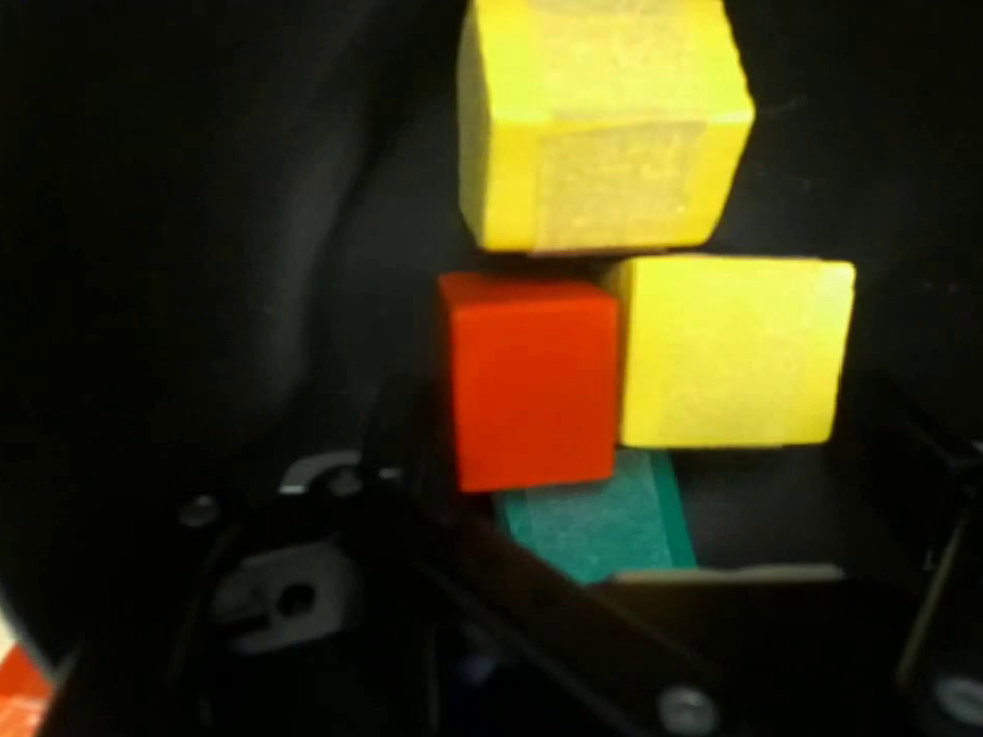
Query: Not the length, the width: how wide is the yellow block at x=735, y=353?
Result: 4.0 centimetres.
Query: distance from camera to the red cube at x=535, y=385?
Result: 12.9 centimetres.
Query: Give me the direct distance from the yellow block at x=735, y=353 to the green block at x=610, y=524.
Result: 3.9 centimetres.
